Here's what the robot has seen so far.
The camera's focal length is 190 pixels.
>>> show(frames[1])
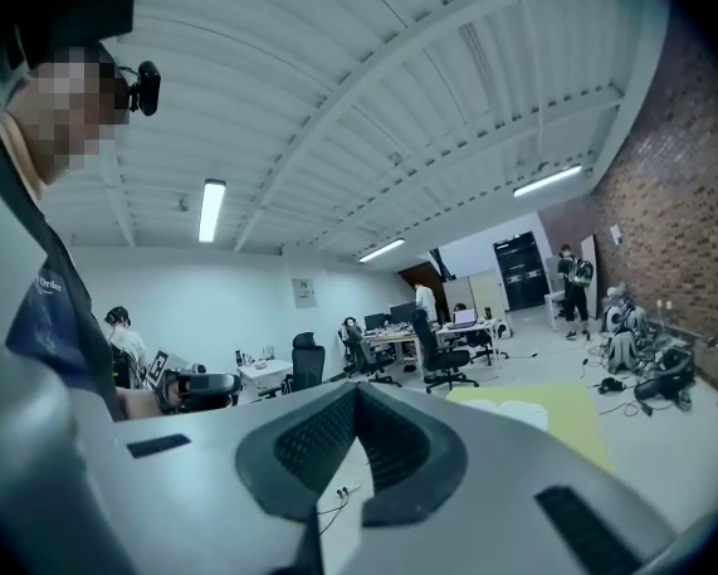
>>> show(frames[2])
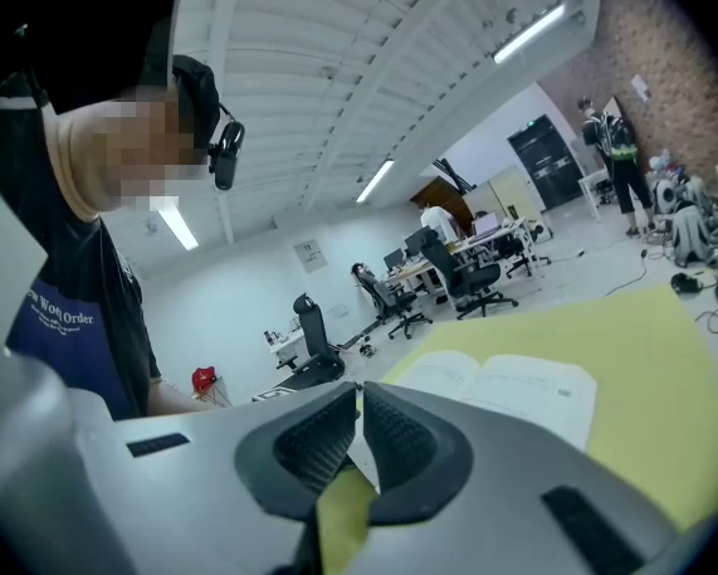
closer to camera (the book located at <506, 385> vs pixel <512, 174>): The book located at <506, 385>.
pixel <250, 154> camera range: 6.0 feet.
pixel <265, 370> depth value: 9.3 feet.
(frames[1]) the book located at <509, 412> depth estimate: 1.5 feet.
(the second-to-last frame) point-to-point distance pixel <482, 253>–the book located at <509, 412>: 27.7 feet.
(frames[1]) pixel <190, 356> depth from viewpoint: 7.0 feet.
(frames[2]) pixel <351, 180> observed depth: 12.1 feet.
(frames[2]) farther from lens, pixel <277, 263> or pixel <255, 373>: Pixel <277, 263>.
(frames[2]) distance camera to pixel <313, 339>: 5.8 feet.
